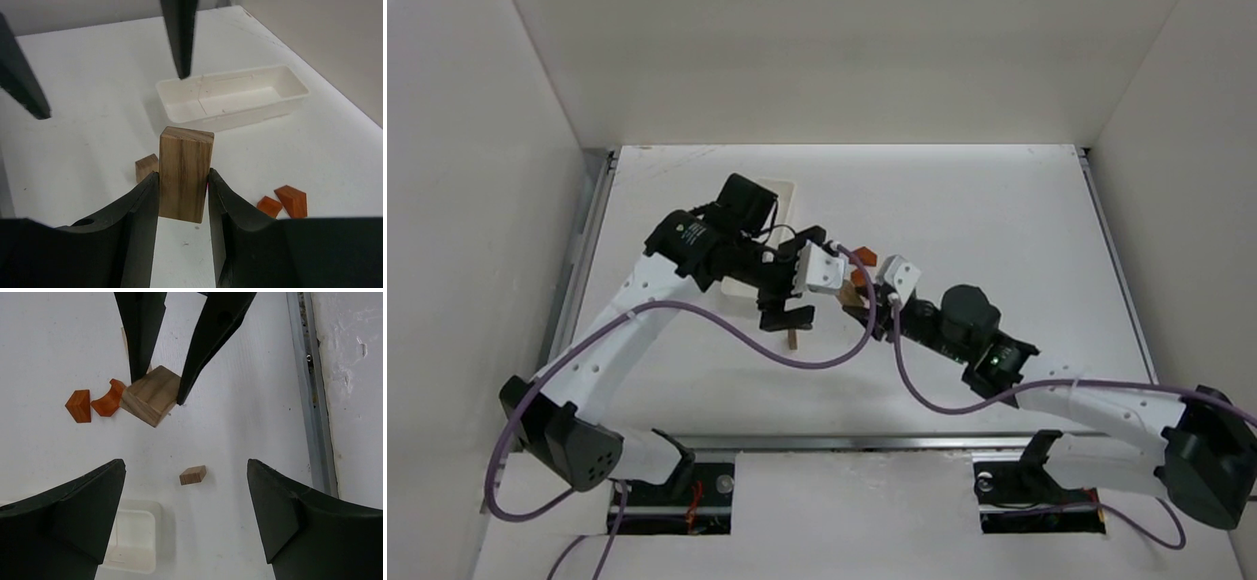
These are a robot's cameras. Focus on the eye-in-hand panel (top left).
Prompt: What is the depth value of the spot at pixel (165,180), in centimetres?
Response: about 14.5 centimetres

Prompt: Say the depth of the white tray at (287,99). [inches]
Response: about 17.2 inches

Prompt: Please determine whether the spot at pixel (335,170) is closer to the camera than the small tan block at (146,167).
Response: no

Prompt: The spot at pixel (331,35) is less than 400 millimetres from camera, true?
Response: no

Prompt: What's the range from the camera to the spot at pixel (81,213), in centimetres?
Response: about 32.4 centimetres

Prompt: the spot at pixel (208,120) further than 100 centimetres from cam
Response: no

